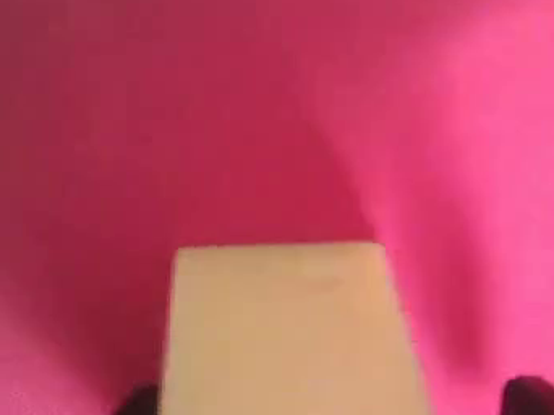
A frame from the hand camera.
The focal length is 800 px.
Q: What's the length of the vector from the spot at pixel (538, 263) to the spot at pixel (447, 397)? [cm]
A: 2.7 centimeters.
Q: Is the spot at pixel (447, 397) nearer the camera than the yellow cheese wedge at (294, 414), or is it the reverse?
A: The yellow cheese wedge at (294, 414).
Q: From the camera, how far is the spot at pixel (483, 98)? [cm]
A: 12.1 centimeters.
Q: Find the distance between the spot at pixel (217, 389) and the camera. [cm]
A: 9.9 centimeters.
Q: The spot at pixel (282, 205) is how far from the camera? [cm]
A: 12.3 centimeters.
Q: What depth would a depth sensor at the camera report for the spot at pixel (519, 245)? [cm]
A: 12.6 centimeters.
